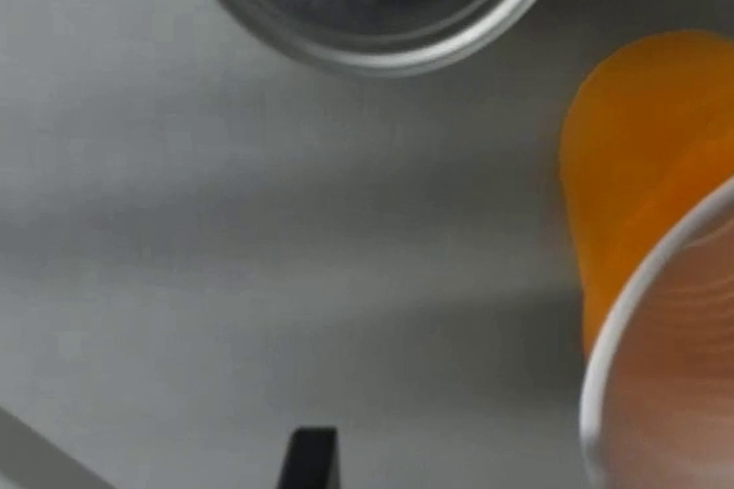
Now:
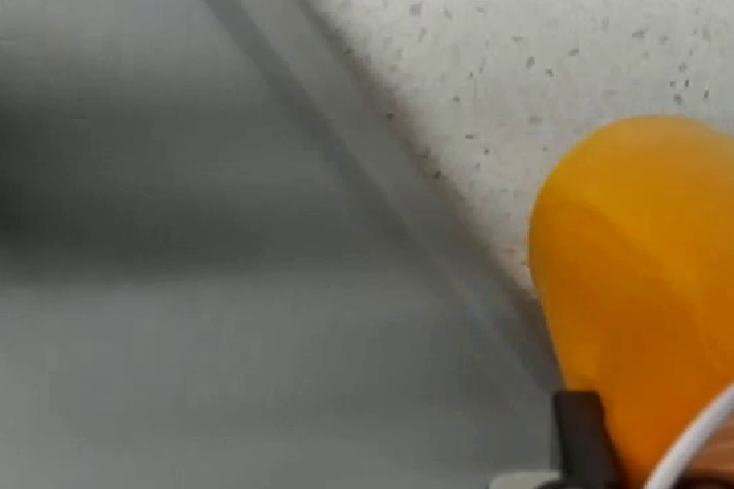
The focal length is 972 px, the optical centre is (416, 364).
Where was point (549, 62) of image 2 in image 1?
out of view
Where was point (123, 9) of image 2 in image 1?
out of view
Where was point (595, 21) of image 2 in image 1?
out of view
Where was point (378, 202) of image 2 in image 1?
out of view
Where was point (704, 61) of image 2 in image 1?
out of view
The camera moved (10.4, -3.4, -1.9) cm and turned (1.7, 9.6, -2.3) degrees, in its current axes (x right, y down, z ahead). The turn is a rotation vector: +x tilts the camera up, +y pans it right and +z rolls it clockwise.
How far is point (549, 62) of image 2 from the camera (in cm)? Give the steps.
In image 1: out of view, so can't triangulate
Estimated depth ~ 26.2 cm
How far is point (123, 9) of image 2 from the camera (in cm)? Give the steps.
In image 1: out of view, so can't triangulate
Estimated depth ~ 23.8 cm
